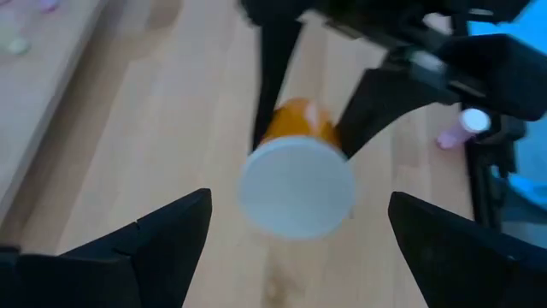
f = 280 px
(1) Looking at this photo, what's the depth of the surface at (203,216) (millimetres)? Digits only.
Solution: 97
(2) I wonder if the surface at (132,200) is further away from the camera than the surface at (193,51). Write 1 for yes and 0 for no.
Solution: 0
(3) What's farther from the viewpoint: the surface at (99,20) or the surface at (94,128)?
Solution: surface at (99,20)
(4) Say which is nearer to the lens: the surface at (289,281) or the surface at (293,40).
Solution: surface at (293,40)
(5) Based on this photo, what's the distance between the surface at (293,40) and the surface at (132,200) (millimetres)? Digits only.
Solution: 295
